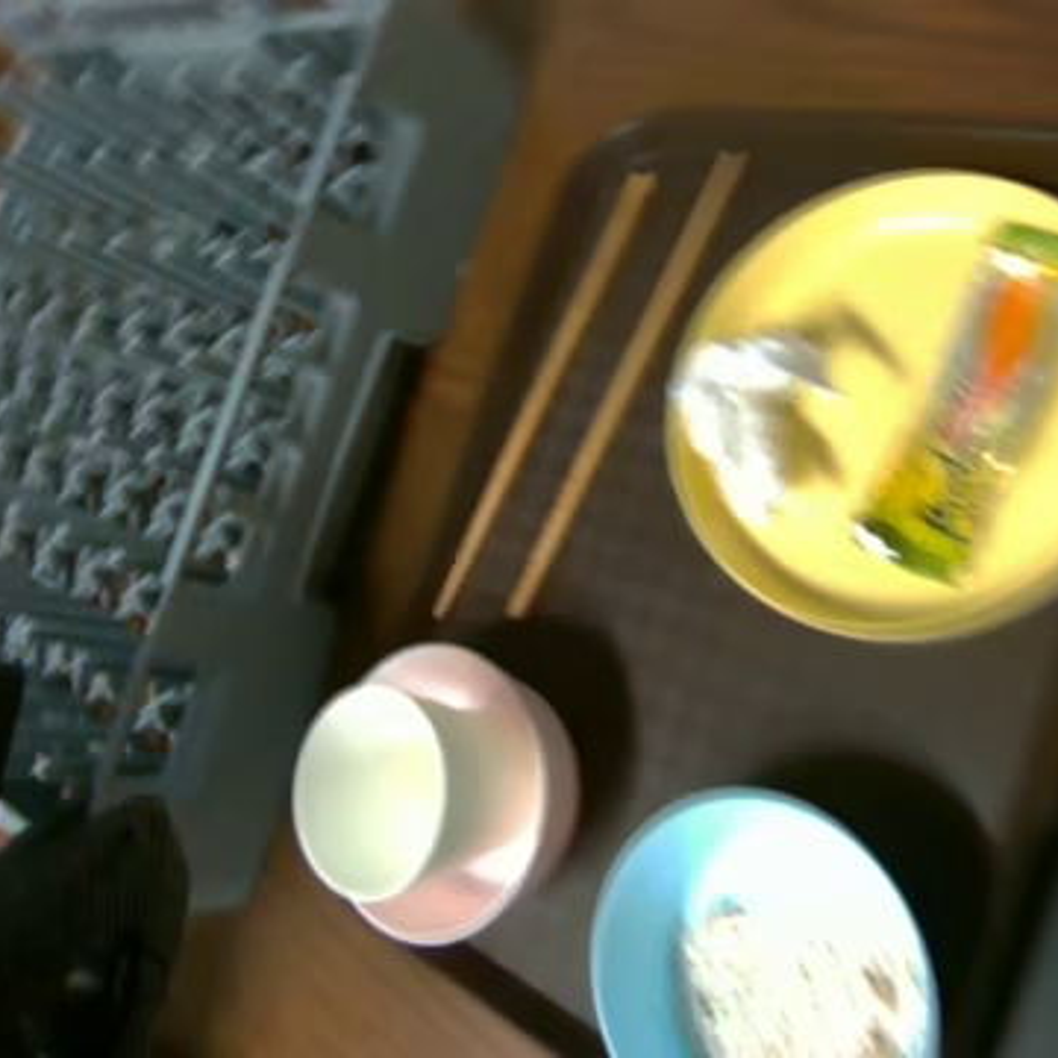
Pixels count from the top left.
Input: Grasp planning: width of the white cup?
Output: 8.7 centimetres
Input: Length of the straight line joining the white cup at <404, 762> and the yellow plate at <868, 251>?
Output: 27.9 centimetres
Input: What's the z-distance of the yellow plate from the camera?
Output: 39.8 centimetres
